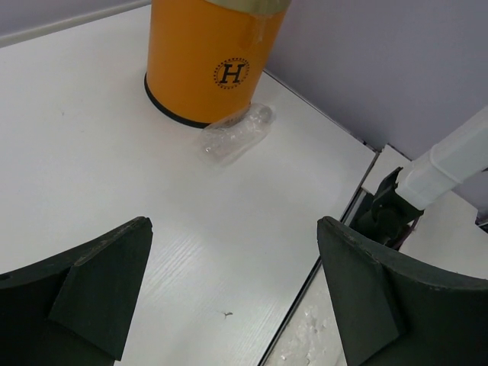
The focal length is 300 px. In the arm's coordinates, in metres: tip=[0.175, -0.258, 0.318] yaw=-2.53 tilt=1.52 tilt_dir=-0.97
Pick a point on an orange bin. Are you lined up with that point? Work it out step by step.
Orange bin: pixel (210, 46)
Where the gripper would land if lowered straight down: (172, 332)
Error right in the image ~ -0.013 m (measured parallel to the ground, though from here the point appears right of the landing spot)
Error up in the image ~ 0.373 m
Image right, in the arm's axes = (cos(yaw), sin(yaw)) = (cos(-2.53), sin(-2.53)) = (-0.819, -0.574)
Image up, in the arm's axes = (-sin(yaw), cos(yaw)) = (0.574, -0.819)
Move = error right * image right + error up * image up = -0.013 * (-0.819, -0.574) + 0.373 * (0.574, -0.819) = (0.225, -0.298) m
Goal = tip + move = (0.175, -0.258) + (0.225, -0.298) = (0.400, -0.556) m
Distance to move = sqrt(0.225**2 + (-0.298)**2) = 0.373 m
Lined up (within 0.02 m)? 0.373 >= 0.02, so no
